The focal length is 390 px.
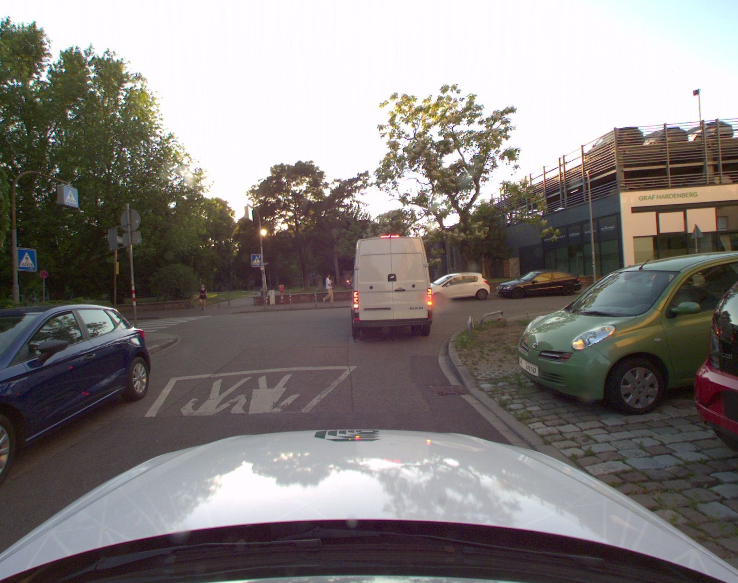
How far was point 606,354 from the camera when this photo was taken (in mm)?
4298

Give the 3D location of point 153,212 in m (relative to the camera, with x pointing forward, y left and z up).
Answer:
(27.63, 15.92, 5.69)

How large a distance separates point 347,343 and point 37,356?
6.60 m

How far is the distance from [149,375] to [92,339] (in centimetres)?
142

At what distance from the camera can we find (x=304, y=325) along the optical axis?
13.4m

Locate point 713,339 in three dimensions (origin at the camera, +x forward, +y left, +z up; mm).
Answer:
(3196, -2593, -354)

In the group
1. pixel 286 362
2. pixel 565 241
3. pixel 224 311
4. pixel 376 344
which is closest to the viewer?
pixel 286 362

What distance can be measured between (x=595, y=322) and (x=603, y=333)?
0.84 feet

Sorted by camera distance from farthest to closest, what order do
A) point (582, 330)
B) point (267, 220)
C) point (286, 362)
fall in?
point (267, 220) > point (286, 362) > point (582, 330)

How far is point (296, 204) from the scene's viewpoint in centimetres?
4083

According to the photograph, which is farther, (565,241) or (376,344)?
(565,241)

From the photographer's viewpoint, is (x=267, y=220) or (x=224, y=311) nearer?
(x=224, y=311)

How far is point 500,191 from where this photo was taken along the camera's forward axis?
2585 centimetres

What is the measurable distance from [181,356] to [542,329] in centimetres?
743

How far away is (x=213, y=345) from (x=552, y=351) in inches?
325

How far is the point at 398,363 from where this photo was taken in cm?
742

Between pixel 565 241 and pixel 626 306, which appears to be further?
pixel 565 241

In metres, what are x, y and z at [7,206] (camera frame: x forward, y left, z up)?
(7.35, 7.28, 1.69)

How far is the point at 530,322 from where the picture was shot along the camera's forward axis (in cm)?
554

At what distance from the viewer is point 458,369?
21.3 ft

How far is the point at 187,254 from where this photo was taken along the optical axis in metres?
35.3

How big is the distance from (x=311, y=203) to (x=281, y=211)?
3476 mm

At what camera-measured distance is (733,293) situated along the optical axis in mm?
3119
